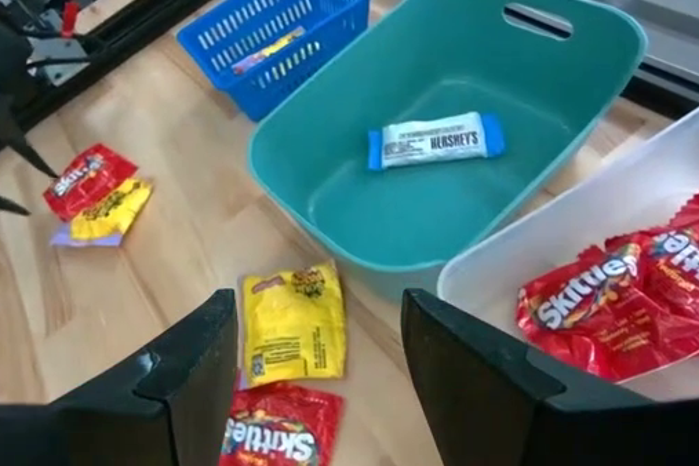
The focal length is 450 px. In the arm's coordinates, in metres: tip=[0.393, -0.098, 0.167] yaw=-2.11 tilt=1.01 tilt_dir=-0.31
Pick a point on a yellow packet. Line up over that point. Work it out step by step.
Yellow packet: pixel (294, 323)
Where the gripper would land: (414, 441)
Gap right in the picture ≈ -0.059 m
Gap up in the picture ≈ 0.066 m
Picture right, in the arm's axes = (cos(yaw), sin(yaw)) = (cos(-2.11), sin(-2.11)) = (-0.513, -0.858)
Picture up, in the arm's axes = (-sin(yaw), cos(yaw)) = (0.858, -0.513)
Move = gap right * picture right + gap up * picture up = -0.059 * (-0.513, -0.858) + 0.066 * (0.858, -0.513) = (0.087, 0.017) m
New position = tip + move = (0.393, -0.098) + (0.087, 0.017) = (0.480, -0.081) m
Distance to move = sqrt(0.087^2 + 0.017^2) = 0.089 m
Lined up to begin with (within 0.02 m)? 0.089 >= 0.02, so no
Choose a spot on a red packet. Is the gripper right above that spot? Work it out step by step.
Red packet: pixel (279, 440)
Where the gripper would land: (414, 441)
Gap right in the picture ≈ -0.074 m
Gap up in the picture ≈ 0.002 m
Picture right, in the arm's axes = (cos(yaw), sin(yaw)) = (cos(-2.11), sin(-2.11)) = (-0.513, -0.858)
Picture up, in the arm's axes = (-sin(yaw), cos(yaw)) = (0.858, -0.513)
Move = gap right * picture right + gap up * picture up = -0.074 * (-0.513, -0.858) + 0.002 * (0.858, -0.513) = (0.040, 0.062) m
New position = tip + move = (0.393, -0.098) + (0.040, 0.062) = (0.433, -0.036) m
Distance to move = sqrt(0.040^2 + 0.062^2) = 0.074 m
Lined up (within 0.02 m)? 0.074 >= 0.02, so no
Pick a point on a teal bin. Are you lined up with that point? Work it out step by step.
Teal bin: pixel (567, 75)
Where the gripper would land: (414, 441)
Gap right in the picture ≈ 0.131 m
Gap up in the picture ≈ 0.198 m
Picture right, in the arm's axes = (cos(yaw), sin(yaw)) = (cos(-2.11), sin(-2.11)) = (-0.513, -0.858)
Picture up, in the arm's axes = (-sin(yaw), cos(yaw)) = (0.858, -0.513)
Move = gap right * picture right + gap up * picture up = 0.131 * (-0.513, -0.858) + 0.198 * (0.858, -0.513) = (0.103, -0.214) m
New position = tip + move = (0.393, -0.098) + (0.103, -0.214) = (0.496, -0.312) m
Distance to move = sqrt(0.103^2 + (-0.214)^2) = 0.237 m
Lined up (within 0.02 m)? 0.237 >= 0.02, so no
